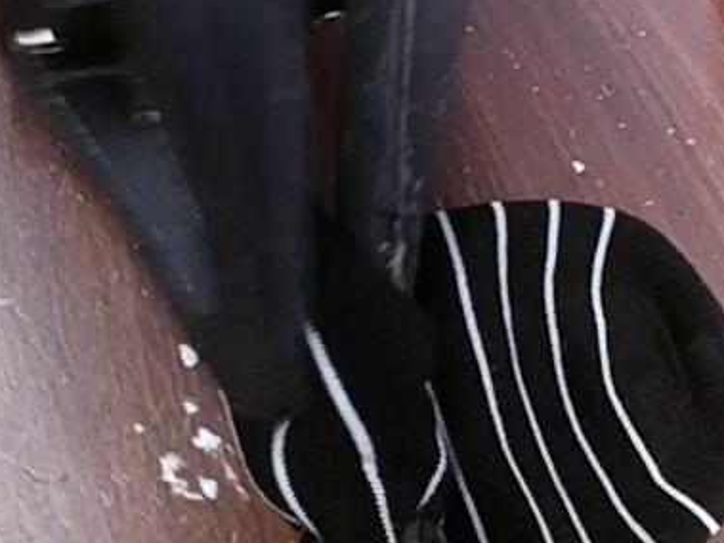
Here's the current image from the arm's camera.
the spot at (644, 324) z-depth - 12.4 cm.
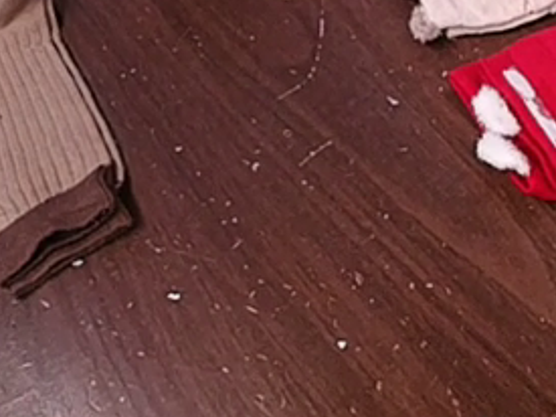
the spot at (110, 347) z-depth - 27.7 cm.
